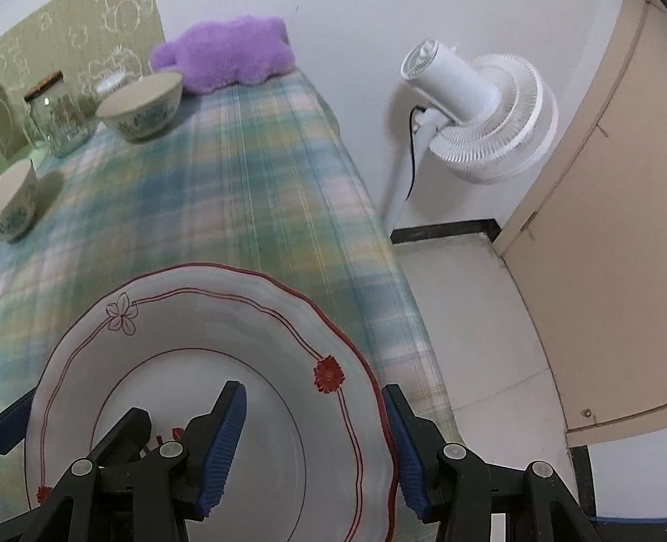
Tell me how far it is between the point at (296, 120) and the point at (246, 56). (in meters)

0.162 meters

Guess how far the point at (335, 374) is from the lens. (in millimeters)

105 millimeters

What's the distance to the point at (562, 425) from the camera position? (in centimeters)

84.9 centimeters

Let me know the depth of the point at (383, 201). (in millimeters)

931 millimeters

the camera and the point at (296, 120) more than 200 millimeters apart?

Yes

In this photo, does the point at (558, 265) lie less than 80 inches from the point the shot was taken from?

Yes

